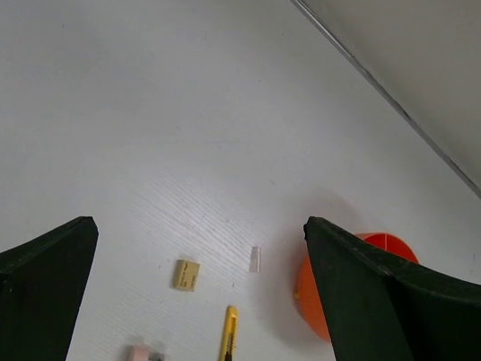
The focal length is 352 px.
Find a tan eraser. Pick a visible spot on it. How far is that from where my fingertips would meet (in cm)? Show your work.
Where the fingertips would meet: at (200, 223), depth ~ 14.9 cm
Tan eraser: at (186, 275), depth ~ 40.0 cm
Forward = object depth - fingertip depth = 40.0 - 14.9 = 25.1 cm
Right of the fingertips ~ -2.6 cm
Down from the fingertips ~ 8.6 cm
Total distance = sqrt(forward**2 + right**2 + down**2) = sqrt(25.1**2 + (-2.6)**2 + 8.6**2) = 26.7 cm
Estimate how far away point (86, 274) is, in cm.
13.8
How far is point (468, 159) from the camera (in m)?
0.66
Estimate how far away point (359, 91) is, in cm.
58.8
